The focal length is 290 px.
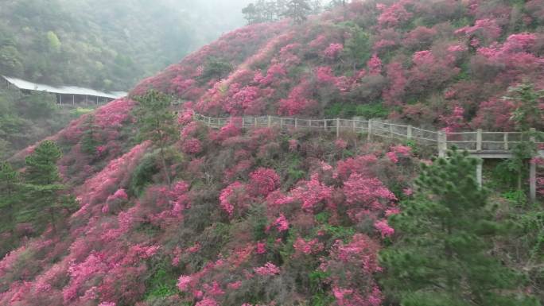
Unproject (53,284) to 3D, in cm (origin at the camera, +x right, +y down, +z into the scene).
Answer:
(-1106, 665, 1462)

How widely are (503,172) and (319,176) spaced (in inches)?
286

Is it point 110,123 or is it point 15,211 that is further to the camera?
point 110,123

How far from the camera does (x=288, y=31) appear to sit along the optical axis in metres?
33.7

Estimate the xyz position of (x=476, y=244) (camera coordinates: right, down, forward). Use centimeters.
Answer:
(410, 183, 579)

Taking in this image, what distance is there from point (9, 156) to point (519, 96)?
45690 mm

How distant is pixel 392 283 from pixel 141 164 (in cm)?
1716

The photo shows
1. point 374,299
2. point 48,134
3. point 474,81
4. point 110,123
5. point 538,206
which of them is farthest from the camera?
point 48,134

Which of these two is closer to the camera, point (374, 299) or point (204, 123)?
point (374, 299)

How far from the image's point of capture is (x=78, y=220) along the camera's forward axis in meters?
19.6

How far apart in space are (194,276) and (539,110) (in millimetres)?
14579

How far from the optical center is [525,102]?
10719mm

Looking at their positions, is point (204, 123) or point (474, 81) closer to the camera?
point (474, 81)

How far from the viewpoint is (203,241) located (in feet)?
44.2

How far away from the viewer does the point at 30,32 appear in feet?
197

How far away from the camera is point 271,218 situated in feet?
40.8

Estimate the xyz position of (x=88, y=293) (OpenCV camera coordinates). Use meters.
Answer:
(-7.95, 6.10, 12.52)

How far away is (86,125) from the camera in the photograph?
92.6 ft

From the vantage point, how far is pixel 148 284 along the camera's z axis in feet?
41.4

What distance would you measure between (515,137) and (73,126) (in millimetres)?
37433

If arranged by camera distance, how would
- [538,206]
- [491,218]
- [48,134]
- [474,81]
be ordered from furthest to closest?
[48,134]
[474,81]
[538,206]
[491,218]

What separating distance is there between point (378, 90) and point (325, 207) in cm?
1010

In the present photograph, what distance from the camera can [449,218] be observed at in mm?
6238
